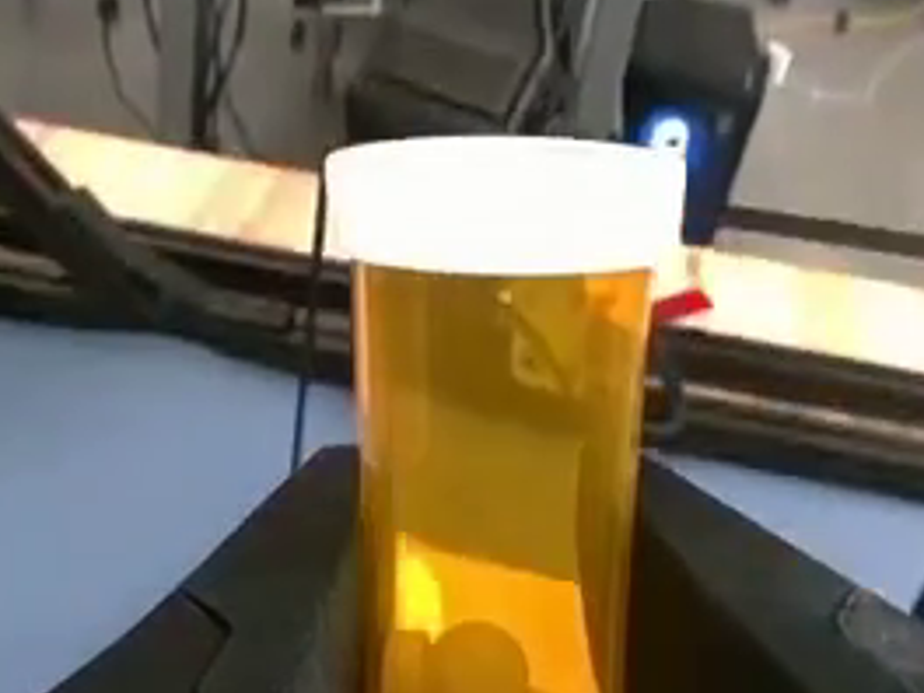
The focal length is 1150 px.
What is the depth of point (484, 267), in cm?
7.6
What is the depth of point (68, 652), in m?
0.368
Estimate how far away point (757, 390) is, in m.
0.513
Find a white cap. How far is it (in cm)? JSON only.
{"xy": [512, 204], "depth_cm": 7.5}
